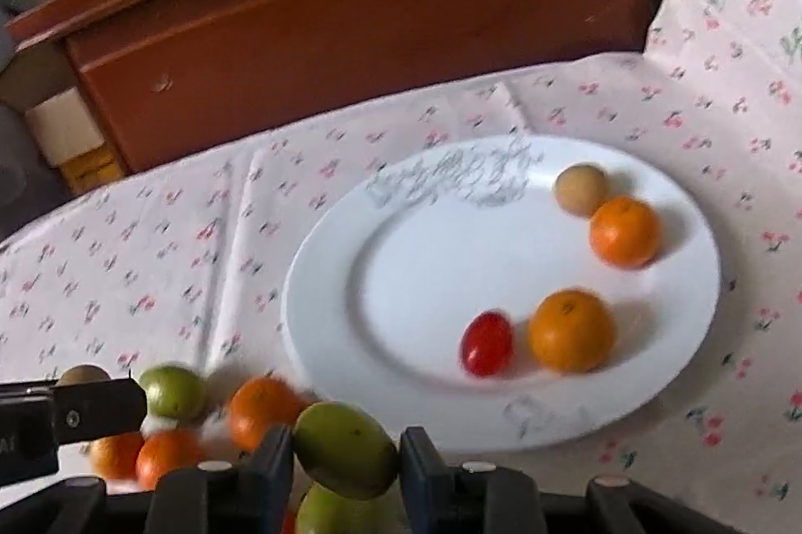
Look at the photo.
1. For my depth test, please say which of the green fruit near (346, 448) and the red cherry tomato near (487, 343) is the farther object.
red cherry tomato
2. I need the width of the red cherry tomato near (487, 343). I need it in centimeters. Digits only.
2.2
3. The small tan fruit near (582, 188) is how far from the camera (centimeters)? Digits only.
27.6
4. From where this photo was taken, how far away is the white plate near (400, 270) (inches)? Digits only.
11.9
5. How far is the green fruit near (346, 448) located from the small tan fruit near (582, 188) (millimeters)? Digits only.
200
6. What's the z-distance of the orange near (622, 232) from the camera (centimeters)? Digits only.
24.3
